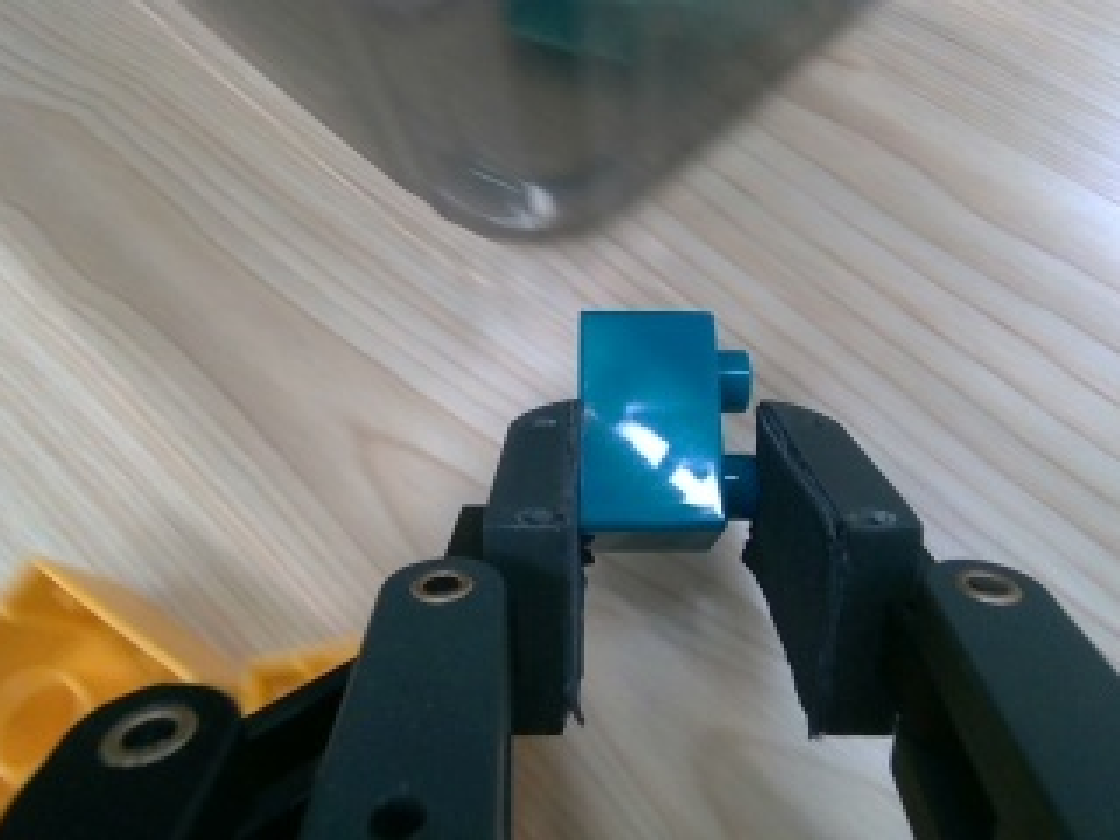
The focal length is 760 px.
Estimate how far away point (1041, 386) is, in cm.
13.3
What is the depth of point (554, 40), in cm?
16.7
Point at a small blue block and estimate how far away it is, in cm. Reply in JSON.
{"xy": [663, 383], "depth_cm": 9.1}
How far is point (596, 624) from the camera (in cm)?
11.9
